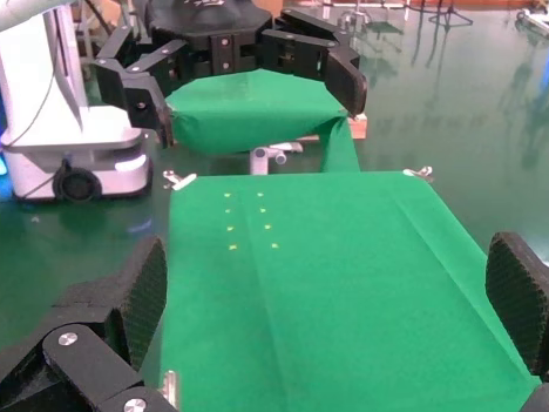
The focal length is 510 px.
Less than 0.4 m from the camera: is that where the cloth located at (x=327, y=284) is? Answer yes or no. No
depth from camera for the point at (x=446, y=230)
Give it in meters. Its depth is about 0.990 m.
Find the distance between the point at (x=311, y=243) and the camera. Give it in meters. The depth is 0.969 m.
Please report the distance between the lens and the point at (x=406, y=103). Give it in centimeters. Depth: 322.0 cm.
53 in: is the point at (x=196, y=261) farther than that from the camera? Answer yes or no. No
